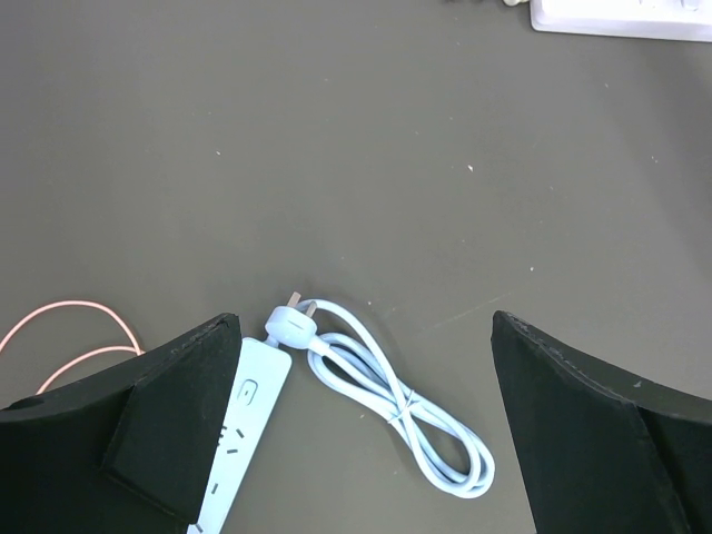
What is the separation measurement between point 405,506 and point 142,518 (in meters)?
0.303

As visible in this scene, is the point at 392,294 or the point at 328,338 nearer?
the point at 328,338

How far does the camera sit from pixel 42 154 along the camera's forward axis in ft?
1.235

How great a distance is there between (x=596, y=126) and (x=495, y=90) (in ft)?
0.342

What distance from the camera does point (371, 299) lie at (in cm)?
37.3

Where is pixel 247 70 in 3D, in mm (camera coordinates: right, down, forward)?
(-107, -184, 404)

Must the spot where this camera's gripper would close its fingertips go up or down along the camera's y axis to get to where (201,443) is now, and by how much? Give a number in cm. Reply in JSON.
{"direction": "down", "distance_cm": 2.8}

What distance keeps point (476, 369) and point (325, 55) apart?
12.64 inches

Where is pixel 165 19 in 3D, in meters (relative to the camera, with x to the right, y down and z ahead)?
(-0.187, -0.236, 0.408)

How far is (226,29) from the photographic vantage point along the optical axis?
410 mm

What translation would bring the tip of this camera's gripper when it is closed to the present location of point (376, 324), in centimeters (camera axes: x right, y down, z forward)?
(1.2, 2.9, 22.0)

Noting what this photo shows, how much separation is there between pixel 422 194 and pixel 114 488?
13.68 inches

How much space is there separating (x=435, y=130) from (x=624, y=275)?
0.218 meters

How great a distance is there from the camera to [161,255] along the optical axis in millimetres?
367

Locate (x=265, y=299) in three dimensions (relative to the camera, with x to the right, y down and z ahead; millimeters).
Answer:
(-81, 27, 367)

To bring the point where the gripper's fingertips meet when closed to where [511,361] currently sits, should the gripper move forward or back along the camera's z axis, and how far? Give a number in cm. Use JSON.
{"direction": "back", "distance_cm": 2.1}

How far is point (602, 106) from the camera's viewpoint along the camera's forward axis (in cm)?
42.2

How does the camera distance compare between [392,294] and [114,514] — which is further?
[392,294]

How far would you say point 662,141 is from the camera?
1.375 ft

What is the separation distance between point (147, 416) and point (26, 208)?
377 millimetres

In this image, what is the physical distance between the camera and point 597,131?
416 mm

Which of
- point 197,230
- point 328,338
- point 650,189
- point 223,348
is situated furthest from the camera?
point 650,189

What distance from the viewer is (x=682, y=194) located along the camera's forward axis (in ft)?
1.347

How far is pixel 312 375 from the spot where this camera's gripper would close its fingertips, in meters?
0.223

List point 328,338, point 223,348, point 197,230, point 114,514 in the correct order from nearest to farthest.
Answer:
point 114,514
point 223,348
point 328,338
point 197,230

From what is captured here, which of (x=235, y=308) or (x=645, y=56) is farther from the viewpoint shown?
(x=645, y=56)

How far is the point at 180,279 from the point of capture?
0.365 m
